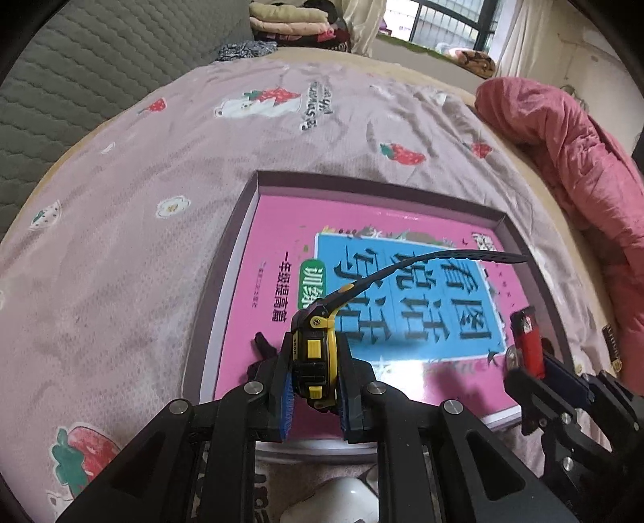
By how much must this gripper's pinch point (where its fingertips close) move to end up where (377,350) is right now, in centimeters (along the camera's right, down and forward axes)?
(3.9, 1.5, 2.6)

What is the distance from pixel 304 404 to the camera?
132mm

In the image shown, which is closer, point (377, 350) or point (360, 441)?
point (360, 441)

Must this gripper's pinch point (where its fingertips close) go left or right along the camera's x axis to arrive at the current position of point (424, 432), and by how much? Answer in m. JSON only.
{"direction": "right", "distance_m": 0.034}

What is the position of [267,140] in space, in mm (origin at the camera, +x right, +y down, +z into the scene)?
(-67, -177, 287)

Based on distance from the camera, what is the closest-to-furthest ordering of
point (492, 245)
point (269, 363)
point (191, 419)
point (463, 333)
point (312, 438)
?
point (191, 419), point (269, 363), point (312, 438), point (463, 333), point (492, 245)

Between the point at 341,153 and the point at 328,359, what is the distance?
269mm

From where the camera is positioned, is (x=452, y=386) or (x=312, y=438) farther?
(x=452, y=386)

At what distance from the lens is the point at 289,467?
11.3 cm

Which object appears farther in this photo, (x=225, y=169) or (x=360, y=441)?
(x=225, y=169)

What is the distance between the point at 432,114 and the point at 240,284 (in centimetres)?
58.5

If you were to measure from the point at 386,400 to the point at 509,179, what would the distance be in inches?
18.60

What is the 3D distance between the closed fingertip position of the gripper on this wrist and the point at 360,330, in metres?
0.044

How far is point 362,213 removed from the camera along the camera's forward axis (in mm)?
236

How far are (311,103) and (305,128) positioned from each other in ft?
0.376

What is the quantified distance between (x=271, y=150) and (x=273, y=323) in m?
0.220

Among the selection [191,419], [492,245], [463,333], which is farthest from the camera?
[492,245]

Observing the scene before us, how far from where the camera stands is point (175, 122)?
0.984 ft

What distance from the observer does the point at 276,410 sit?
0.072 metres

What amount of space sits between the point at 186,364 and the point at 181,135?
0.330 metres

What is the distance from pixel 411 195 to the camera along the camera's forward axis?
0.775 ft

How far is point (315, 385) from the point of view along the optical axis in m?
0.088

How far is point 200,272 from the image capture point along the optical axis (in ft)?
0.574

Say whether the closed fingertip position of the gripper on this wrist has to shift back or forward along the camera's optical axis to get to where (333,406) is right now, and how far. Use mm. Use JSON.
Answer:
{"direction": "back", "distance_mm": 34}

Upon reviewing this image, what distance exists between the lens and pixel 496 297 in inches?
7.70

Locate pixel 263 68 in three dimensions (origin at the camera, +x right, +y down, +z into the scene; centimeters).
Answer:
(-14.8, -56.3, 48.9)

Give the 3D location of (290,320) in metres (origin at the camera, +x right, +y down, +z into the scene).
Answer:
(-0.019, 0.030, 0.163)
